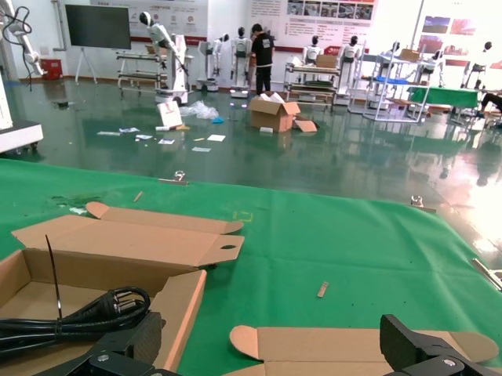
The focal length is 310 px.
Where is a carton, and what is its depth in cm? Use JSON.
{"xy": [272, 115], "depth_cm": 406.8}
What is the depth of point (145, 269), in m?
0.39
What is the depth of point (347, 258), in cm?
51.4
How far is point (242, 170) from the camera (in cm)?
292.3
